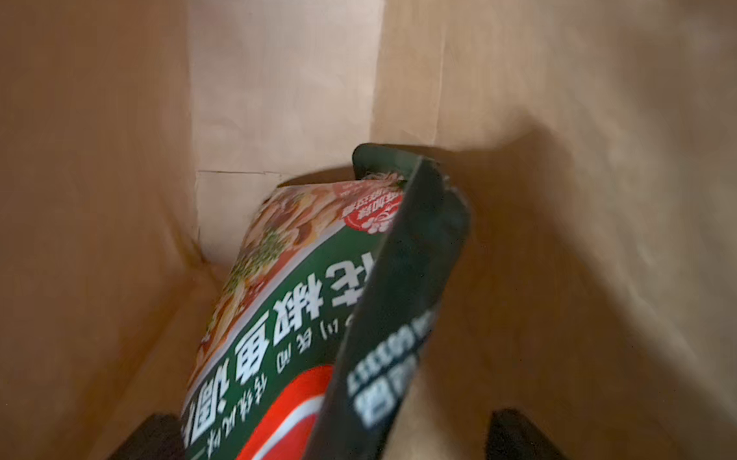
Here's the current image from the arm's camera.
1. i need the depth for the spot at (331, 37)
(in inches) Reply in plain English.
Seen from the camera, the spot at (331, 37) lies at a depth of 9.1in.
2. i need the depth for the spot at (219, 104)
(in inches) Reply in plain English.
Seen from the camera, the spot at (219, 104) lies at a depth of 9.5in.
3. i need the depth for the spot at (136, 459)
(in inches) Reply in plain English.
Seen from the camera, the spot at (136, 459) lies at a depth of 3.1in.
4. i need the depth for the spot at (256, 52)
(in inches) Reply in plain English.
Seen from the camera, the spot at (256, 52) lies at a depth of 9.1in.
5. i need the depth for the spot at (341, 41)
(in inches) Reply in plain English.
Seen from the camera, the spot at (341, 41) lies at a depth of 9.1in.
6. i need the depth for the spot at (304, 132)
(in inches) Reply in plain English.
Seen from the camera, the spot at (304, 132) lies at a depth of 9.8in.
